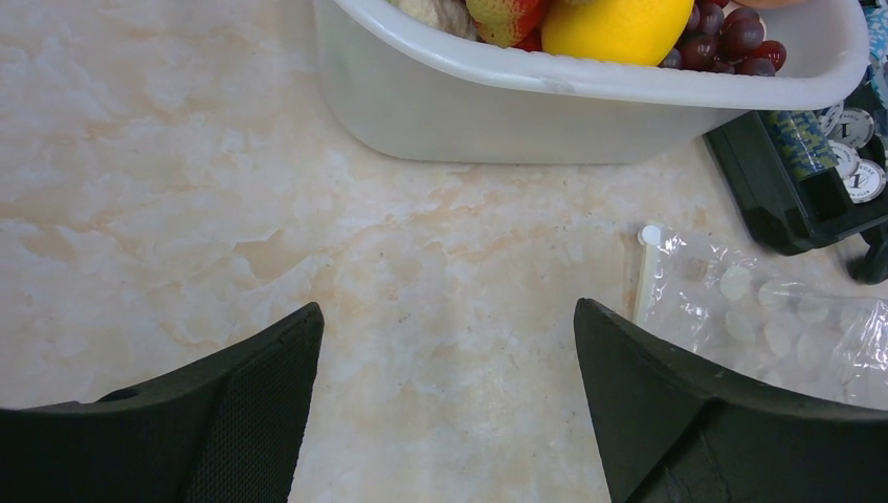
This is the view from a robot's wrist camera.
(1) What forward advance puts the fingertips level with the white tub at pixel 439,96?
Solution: 12.3 cm forward.
